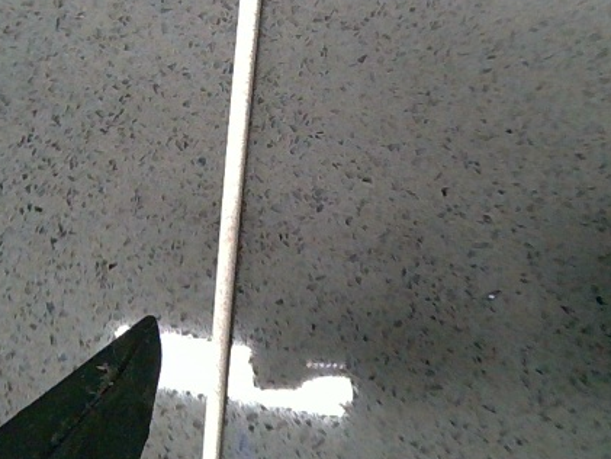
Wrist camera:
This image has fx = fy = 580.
<question>Quick one: depth of pixel (308, 80)?</question>
<answer>Around 0.197 metres</answer>
<question>Give the depth of pixel (272, 140) relative to the camera.</question>
<answer>Around 0.198 metres</answer>
<question>Between the chopstick seen at (240, 161) and pixel (476, 64), how far is it?</question>
<answer>Around 0.086 metres</answer>
<question>Determine whether the chopstick seen at (240, 161) is positioned at a distance of less than 0.4 metres from the camera.</question>
<answer>Yes</answer>
<question>Where along the depth axis is pixel (476, 64), counting from the camera?</question>
<answer>Around 0.189 metres</answer>
<question>Say the depth of pixel (354, 269).</question>
<answer>Around 0.193 metres</answer>
<question>Give me the depth of pixel (203, 443).</question>
<answer>Around 0.197 metres</answer>
<question>What's the distance from my viewpoint to pixel (199, 347)?</question>
<answer>Around 0.197 metres</answer>
